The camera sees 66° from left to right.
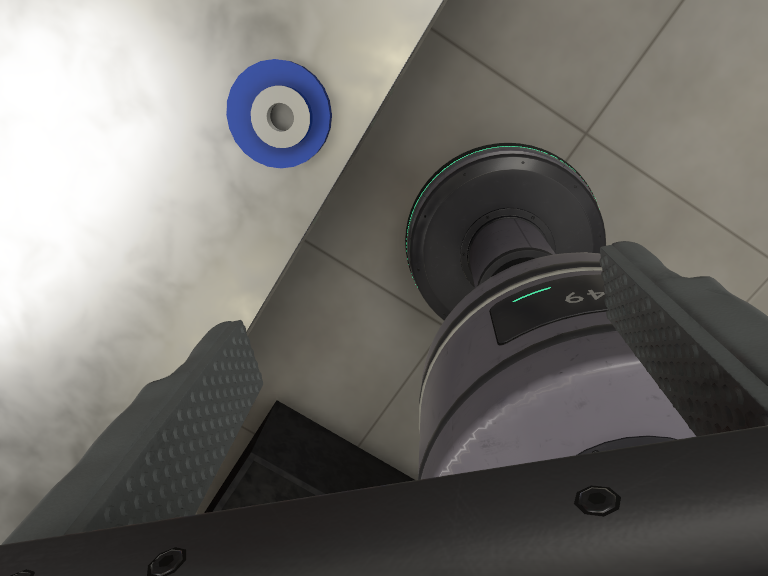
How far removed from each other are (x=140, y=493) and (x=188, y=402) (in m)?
0.029

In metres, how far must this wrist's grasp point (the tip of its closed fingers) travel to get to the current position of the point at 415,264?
1.096

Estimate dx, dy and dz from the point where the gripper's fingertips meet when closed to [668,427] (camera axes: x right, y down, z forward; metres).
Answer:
(0.185, 0.086, 0.224)

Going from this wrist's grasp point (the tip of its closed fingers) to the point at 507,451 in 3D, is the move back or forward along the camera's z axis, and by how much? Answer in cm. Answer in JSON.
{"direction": "forward", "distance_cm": 24.0}

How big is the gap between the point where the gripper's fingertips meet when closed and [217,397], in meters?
0.065

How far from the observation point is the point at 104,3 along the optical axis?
555 millimetres

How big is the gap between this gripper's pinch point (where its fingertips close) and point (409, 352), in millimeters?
1463

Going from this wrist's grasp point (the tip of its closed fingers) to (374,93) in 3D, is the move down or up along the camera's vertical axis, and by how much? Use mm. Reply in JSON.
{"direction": "up", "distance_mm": 194}

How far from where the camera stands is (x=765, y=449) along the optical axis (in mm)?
65

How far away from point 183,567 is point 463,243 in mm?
1194

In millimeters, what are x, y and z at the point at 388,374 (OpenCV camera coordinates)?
(13, 243, 1664)

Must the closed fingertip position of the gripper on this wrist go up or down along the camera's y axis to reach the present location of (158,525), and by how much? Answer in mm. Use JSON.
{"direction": "down", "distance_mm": 22}

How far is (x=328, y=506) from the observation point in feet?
0.242

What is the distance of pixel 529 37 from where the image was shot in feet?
4.448

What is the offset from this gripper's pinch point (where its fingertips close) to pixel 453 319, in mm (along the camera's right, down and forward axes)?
(63, 24, 453)

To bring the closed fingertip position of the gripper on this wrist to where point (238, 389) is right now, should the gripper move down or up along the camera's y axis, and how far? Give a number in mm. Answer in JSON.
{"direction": "down", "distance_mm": 20}

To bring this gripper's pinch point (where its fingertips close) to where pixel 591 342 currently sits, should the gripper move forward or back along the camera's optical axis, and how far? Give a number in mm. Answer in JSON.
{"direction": "forward", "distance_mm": 244}

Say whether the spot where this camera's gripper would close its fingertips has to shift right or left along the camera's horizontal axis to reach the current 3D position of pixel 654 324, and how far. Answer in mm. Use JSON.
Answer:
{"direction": "right", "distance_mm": 50}

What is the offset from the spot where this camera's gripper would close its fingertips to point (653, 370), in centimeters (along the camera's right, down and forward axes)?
(5.2, 1.0, -4.4)

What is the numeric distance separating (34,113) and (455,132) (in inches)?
39.84
